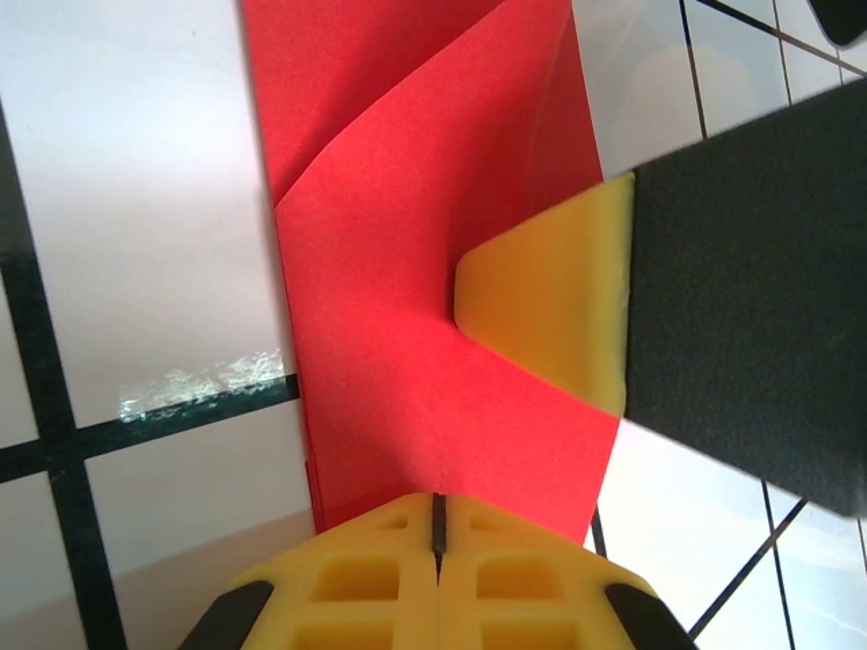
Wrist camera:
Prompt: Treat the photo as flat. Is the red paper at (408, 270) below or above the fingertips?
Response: above

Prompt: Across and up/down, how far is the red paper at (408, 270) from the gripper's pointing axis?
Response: 0.6cm to the left / 3.8cm up

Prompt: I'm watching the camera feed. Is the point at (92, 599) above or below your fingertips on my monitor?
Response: below

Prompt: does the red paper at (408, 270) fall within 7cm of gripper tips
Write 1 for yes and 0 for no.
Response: 1

